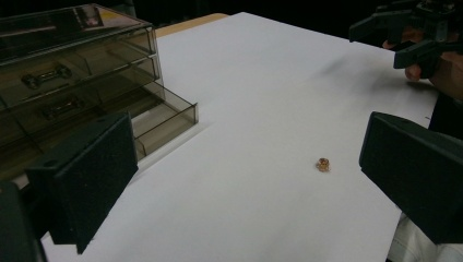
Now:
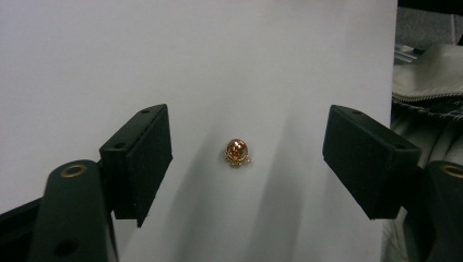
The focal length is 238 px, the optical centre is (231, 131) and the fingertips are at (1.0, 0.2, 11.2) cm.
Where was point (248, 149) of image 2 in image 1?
[329, 164]
